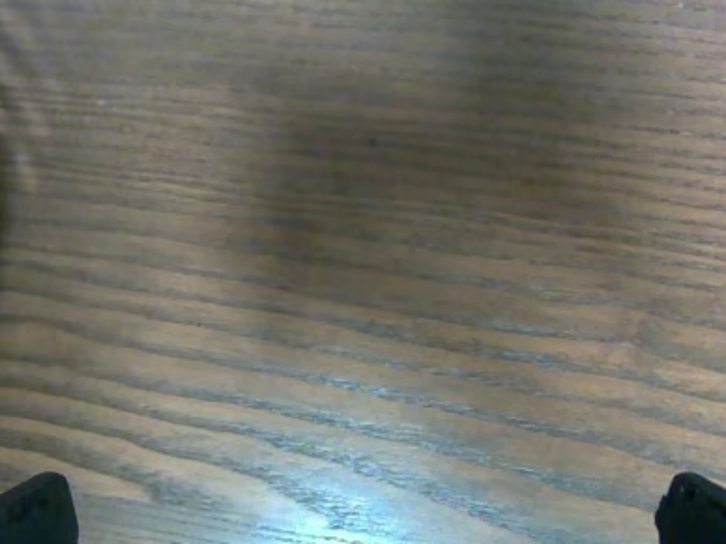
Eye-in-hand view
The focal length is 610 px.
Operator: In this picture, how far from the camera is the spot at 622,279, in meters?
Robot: 0.194 m
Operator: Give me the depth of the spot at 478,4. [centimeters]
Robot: 20.9 cm
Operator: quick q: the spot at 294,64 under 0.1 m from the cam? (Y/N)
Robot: N
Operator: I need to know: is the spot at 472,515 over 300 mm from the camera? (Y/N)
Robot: N
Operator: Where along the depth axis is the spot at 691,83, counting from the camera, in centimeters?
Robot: 19.9 cm
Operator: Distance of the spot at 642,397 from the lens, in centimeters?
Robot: 19.0 cm
